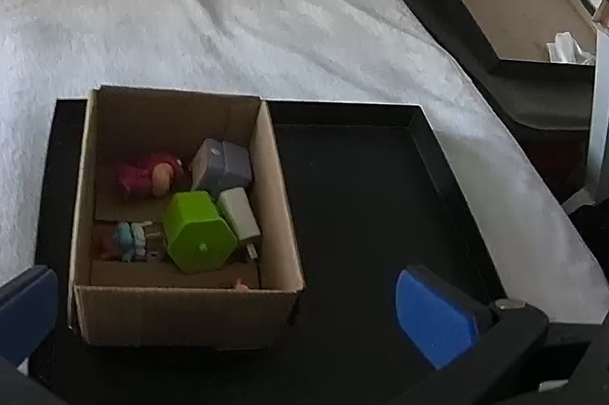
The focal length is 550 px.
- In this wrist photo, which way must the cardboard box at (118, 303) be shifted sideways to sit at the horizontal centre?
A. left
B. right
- B
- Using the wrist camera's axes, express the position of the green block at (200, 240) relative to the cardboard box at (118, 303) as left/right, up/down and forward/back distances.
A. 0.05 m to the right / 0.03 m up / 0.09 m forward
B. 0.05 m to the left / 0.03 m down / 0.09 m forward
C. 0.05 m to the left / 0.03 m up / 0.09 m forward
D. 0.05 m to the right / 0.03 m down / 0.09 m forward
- A
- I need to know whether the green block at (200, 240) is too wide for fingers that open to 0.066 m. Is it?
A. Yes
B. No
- B
